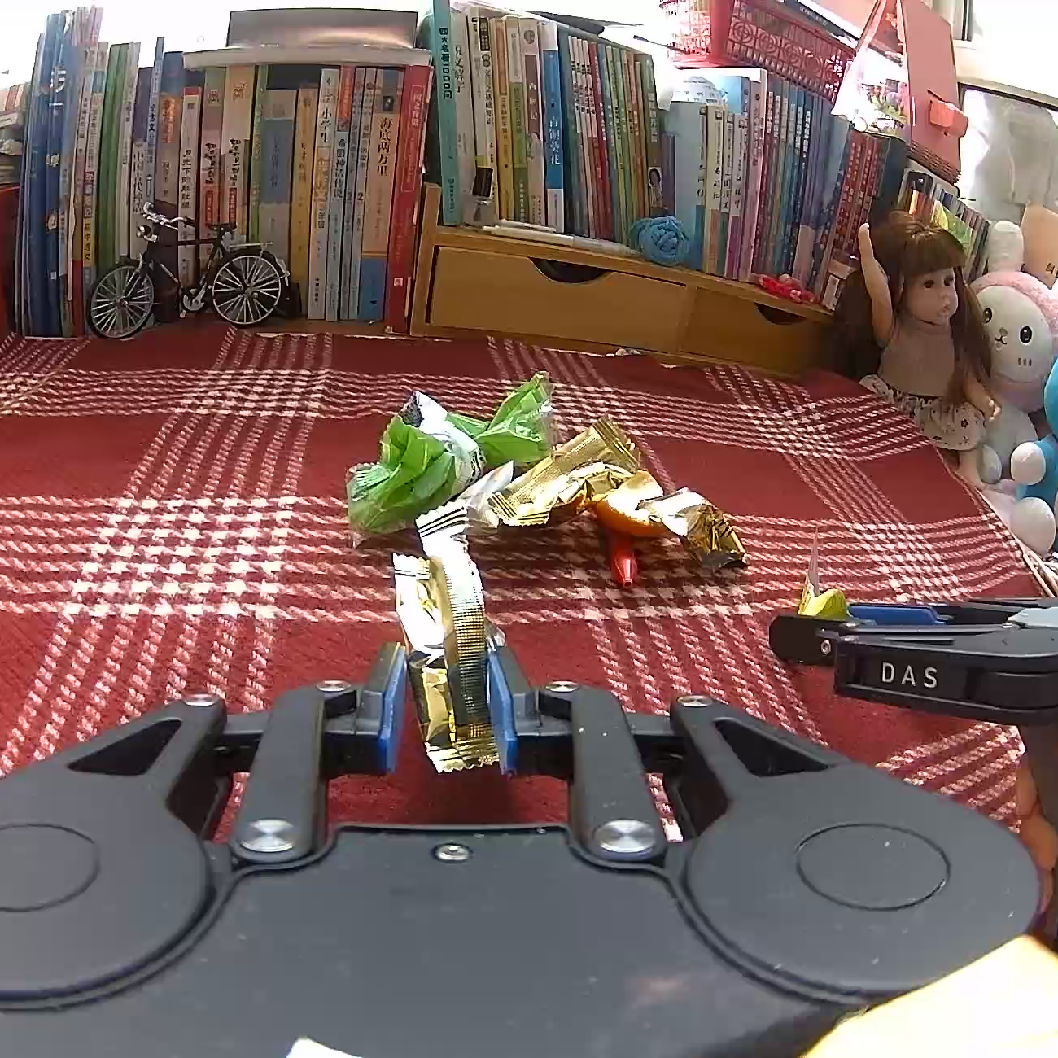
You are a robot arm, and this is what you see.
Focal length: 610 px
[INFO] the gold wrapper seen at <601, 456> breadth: 1.1 inches.
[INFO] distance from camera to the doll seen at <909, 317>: 17.9 inches.
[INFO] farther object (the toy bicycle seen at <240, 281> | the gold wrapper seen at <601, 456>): The toy bicycle.
